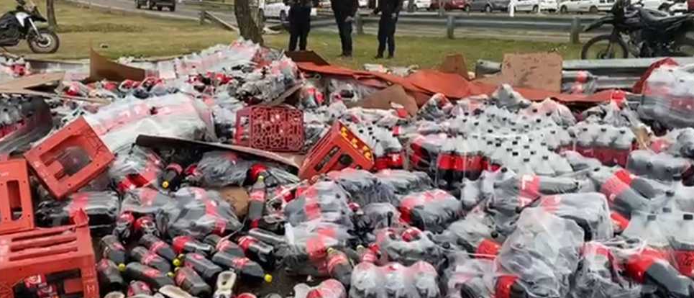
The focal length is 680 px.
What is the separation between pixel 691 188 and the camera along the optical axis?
349 cm

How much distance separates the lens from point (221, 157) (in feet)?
15.5

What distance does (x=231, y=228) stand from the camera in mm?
3964

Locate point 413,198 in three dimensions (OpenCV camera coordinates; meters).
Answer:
(0.39, 0.29, 4.02)

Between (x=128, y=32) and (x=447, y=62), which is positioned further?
(x=128, y=32)

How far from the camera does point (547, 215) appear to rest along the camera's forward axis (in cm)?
307

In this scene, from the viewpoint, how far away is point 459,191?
433cm

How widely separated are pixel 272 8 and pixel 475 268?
28.7 meters

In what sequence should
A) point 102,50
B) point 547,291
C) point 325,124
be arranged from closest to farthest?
point 547,291 < point 325,124 < point 102,50

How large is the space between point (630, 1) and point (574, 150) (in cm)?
829

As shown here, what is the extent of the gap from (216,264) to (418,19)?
19.3 meters

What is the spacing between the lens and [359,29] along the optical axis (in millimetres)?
19118

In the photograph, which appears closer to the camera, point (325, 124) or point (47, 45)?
point (325, 124)

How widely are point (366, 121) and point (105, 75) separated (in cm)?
364

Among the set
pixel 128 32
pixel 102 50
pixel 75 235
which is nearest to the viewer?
pixel 75 235

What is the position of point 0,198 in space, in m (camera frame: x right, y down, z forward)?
(-1.98, 0.28, 3.86)

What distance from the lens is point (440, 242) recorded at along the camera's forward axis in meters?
3.49

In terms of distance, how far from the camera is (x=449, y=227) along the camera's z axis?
3.72 metres

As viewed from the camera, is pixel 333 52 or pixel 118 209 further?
pixel 333 52

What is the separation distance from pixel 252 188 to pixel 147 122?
113 cm

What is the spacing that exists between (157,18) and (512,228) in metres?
28.0

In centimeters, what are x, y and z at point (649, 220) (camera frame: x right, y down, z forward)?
(142, 34, 320)

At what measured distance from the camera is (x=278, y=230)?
3934 millimetres
